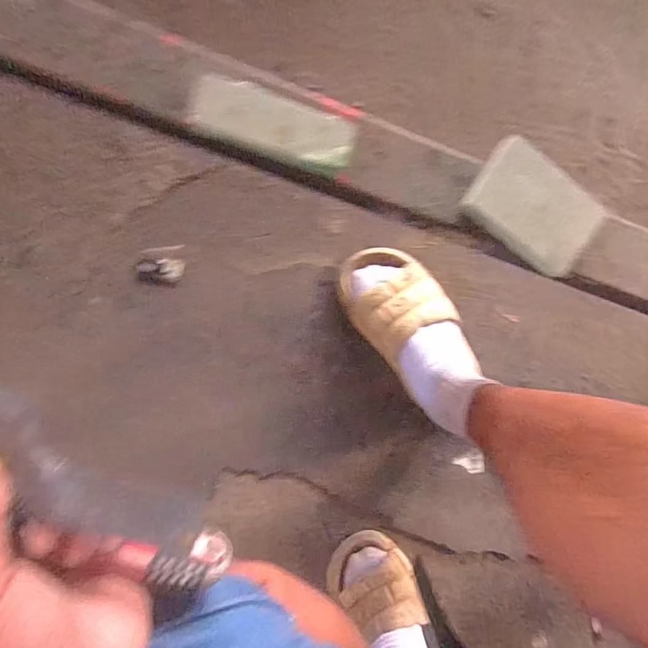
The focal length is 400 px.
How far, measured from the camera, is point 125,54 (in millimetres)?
291

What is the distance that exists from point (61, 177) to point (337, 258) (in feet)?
1.147

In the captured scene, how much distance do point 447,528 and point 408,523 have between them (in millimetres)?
53

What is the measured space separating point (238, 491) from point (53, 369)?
0.278 meters

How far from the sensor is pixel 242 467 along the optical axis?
0.531m

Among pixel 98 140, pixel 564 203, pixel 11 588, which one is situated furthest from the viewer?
pixel 98 140

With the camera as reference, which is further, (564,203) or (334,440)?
(334,440)

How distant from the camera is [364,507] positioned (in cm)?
55.2

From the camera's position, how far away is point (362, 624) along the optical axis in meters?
0.514

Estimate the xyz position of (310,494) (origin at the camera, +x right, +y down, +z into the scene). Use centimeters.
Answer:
(-1.9, 23.4, 54.5)

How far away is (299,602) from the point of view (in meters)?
0.323

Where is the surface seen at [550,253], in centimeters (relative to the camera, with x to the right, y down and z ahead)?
(18.0, -5.6, 31.6)

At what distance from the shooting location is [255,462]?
53.6 centimetres

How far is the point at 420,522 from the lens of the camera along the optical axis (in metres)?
0.551

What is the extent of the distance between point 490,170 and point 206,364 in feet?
1.314

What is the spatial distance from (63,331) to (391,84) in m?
0.514

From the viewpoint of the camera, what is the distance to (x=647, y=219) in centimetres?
56.2

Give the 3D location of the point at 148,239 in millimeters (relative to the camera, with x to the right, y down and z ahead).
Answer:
(-221, -107, 500)

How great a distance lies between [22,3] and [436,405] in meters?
0.493

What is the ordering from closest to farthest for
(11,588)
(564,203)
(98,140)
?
(11,588)
(564,203)
(98,140)

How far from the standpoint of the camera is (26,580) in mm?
173

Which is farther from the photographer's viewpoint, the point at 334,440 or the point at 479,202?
the point at 334,440

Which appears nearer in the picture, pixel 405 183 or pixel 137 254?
pixel 405 183
